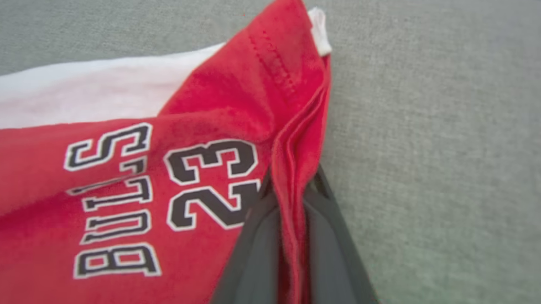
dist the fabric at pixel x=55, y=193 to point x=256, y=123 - 7.1 cm.
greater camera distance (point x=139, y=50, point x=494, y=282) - Point x=139, y=50.
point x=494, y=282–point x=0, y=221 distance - 16.1 cm.
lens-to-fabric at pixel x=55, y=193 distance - 9.5 cm.
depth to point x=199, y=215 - 9.2 cm.
